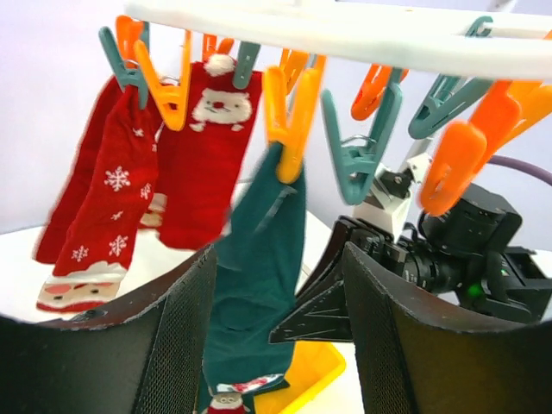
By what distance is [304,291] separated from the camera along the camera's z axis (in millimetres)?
299

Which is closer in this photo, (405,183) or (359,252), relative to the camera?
(359,252)

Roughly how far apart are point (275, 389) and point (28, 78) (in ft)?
2.00

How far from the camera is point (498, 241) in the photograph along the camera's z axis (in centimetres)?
30.4

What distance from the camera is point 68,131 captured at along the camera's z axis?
1.950ft

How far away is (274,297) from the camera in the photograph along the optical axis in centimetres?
25.2

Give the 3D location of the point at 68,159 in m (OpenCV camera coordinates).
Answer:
(-0.395, -0.092, 0.622)

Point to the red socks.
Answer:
(203, 164)

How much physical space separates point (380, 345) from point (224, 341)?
0.21 metres

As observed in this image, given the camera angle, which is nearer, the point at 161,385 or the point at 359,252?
the point at 161,385

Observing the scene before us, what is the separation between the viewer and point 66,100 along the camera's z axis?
564mm

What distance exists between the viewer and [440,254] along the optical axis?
1.037ft

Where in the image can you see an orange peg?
(300, 116)

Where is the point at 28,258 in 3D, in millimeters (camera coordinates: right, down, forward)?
(-434, 86, 573)

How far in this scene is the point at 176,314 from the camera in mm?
92

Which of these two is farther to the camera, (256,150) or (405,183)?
(256,150)

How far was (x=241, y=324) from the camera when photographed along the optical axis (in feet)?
0.86

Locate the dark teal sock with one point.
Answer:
(260, 250)

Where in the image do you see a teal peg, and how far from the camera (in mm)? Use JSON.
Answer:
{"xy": [358, 155], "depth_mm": 171}

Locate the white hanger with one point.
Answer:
(344,34)

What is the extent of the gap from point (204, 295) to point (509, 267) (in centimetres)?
32.7

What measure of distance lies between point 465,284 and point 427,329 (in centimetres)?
30.1
